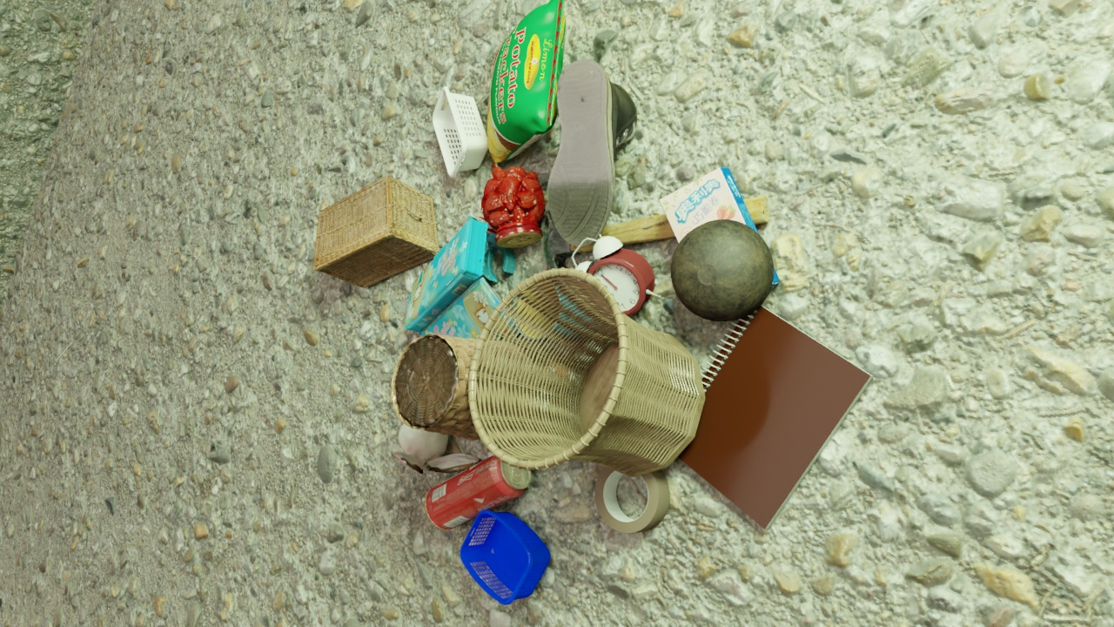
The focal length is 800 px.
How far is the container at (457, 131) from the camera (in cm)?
126.8
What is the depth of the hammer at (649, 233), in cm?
105.7
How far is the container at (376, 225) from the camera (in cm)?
132.7
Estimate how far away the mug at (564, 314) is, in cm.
108.2
